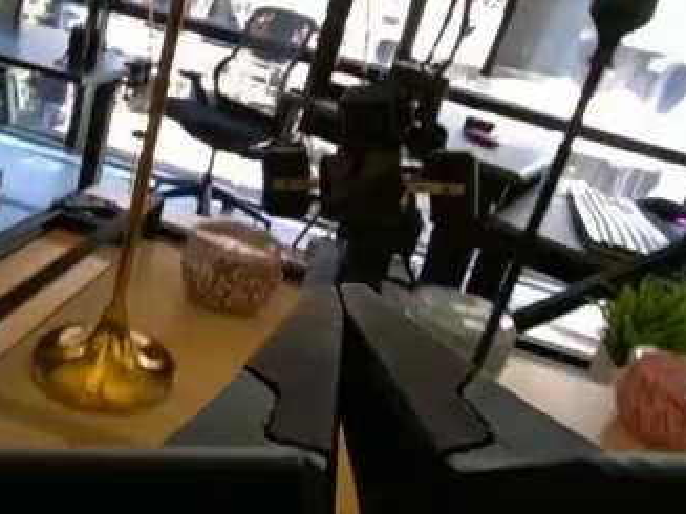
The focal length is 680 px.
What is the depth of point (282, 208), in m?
0.626
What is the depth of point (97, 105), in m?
2.305
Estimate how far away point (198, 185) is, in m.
3.320
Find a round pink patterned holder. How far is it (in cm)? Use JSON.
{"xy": [229, 252], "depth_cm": 39.0}
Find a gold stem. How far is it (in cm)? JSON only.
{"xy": [118, 313], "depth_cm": 31.0}
